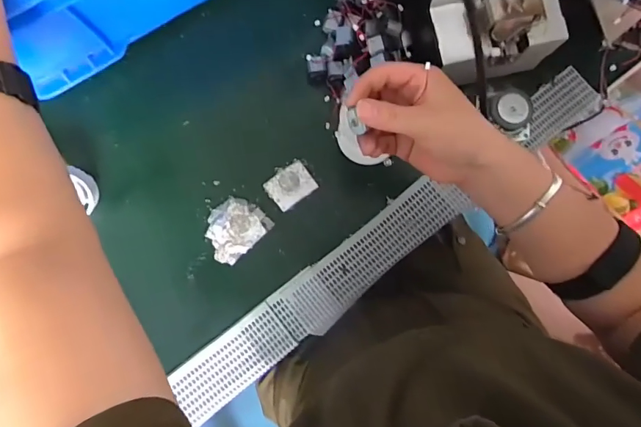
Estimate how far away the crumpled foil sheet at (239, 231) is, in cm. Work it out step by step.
Edges: (214, 258), (261, 210)
Real size ≈ 7.0 cm
Apparent size = sqrt((261 - 214)^2 + (258 - 210)^2) = 67 px
Focal length ≈ 440 px
Depth = focal length * real size / apparent size = 440 * 7.0 / 67 = 46.0 cm
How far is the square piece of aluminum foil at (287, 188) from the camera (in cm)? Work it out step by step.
Edges: (269, 198), (307, 170)
Real size ≈ 5.0 cm
Apparent size = sqrt((307 - 269)^2 + (198 - 170)^2) = 47 px
Depth = focal length * real size / apparent size = 440 * 5.0 / 47 = 46.8 cm
